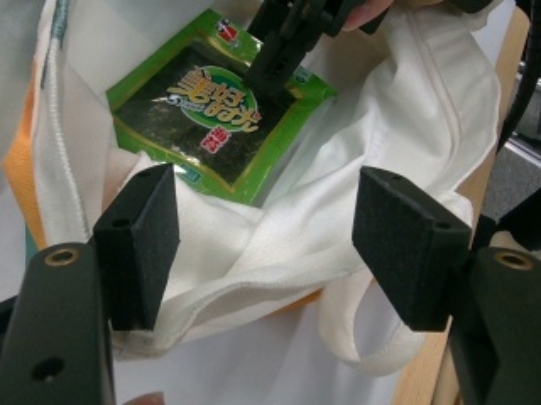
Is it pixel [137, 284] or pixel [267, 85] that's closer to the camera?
pixel [137, 284]
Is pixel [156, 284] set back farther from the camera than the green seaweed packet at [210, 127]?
no
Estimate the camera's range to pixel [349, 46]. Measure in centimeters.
30.1
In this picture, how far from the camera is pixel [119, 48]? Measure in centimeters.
19.2
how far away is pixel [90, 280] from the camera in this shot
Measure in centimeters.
6.4
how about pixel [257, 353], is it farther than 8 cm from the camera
yes
